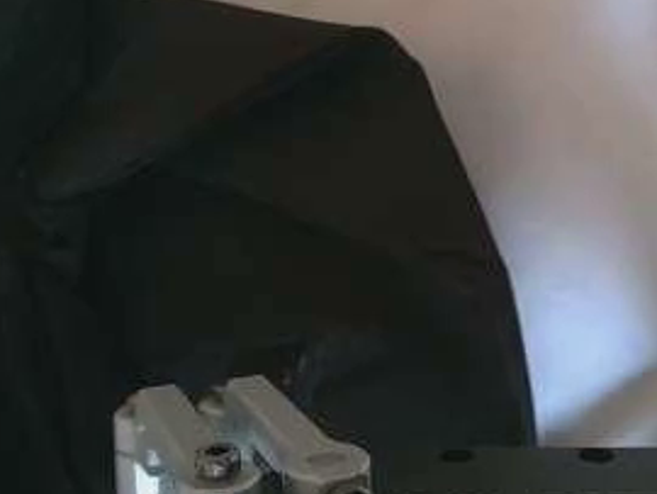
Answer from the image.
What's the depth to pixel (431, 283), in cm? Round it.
23 cm
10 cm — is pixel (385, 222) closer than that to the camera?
no
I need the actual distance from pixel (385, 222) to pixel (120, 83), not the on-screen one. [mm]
115 mm
